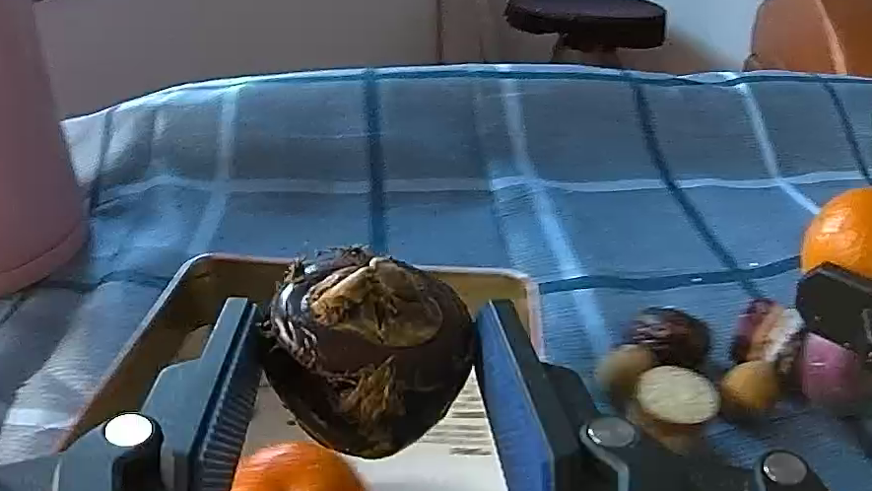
Q1. The dark fruit at x=370, y=343 less wide than 2 cm?
A1. no

Q2. Tell me the distance from the camera to the dark fruit at x=370, y=343. Measure in centimeters. A rough figure will do.
A2. 11

